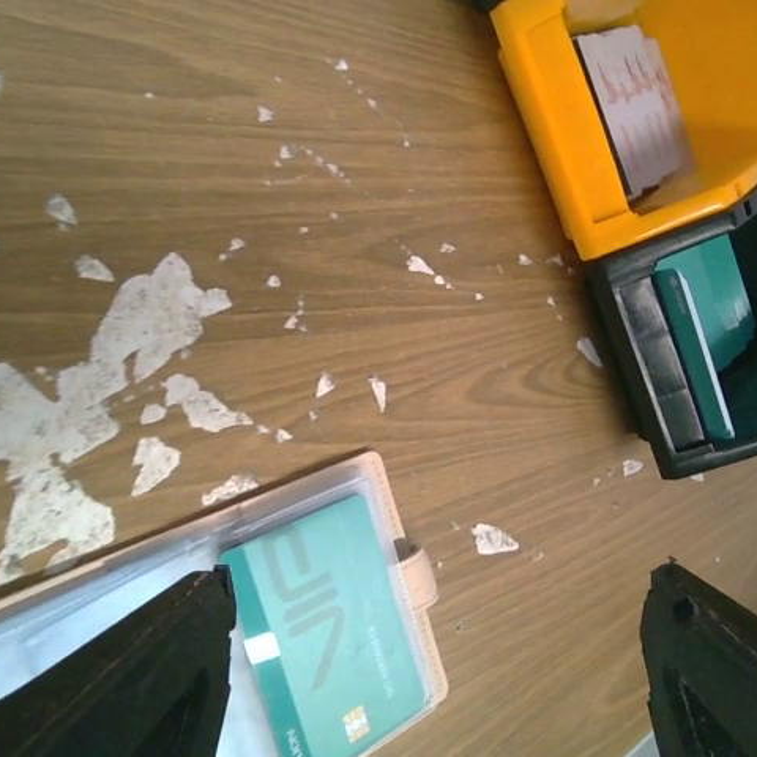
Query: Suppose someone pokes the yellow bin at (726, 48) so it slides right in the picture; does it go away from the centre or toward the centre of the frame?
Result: away from the centre
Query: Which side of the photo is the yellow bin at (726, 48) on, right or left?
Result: right
